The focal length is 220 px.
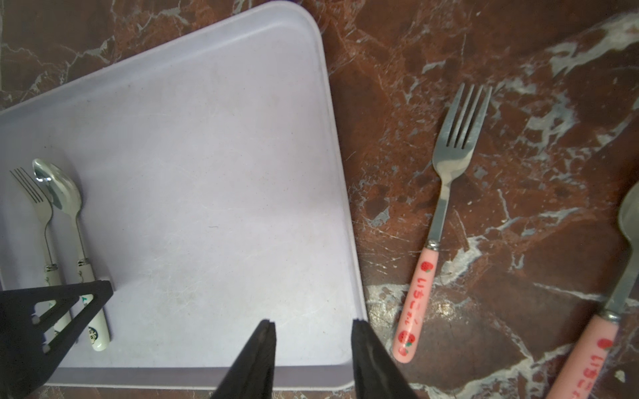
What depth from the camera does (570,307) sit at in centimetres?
14.6

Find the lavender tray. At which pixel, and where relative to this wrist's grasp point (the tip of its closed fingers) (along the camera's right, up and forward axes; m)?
(207, 173), offset (-0.092, 0.072, 0.097)

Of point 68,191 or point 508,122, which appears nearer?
point 508,122

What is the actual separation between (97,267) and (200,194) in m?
0.145

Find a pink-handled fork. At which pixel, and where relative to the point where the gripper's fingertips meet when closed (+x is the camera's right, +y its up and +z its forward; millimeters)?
(453, 162), offset (94, 75, 56)

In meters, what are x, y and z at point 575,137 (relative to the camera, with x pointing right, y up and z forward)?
(0.161, 0.036, 0.138)

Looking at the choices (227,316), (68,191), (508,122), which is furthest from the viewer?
(68,191)

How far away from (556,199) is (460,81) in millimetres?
93

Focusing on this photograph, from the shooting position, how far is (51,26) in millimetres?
220

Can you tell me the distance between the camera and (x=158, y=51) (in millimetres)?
187

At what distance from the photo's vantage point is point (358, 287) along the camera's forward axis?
0.547ft

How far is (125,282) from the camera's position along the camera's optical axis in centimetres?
22.3

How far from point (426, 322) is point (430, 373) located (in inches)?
1.48

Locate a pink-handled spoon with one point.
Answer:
[588, 348]

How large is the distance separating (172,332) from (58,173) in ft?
0.591

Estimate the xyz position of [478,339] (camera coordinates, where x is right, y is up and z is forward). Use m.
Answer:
(0.118, -0.092, 0.159)

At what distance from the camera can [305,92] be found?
0.169m

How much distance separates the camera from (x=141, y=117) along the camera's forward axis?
20.2 cm

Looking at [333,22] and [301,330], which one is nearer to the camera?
[333,22]

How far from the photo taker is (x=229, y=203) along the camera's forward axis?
19.0cm
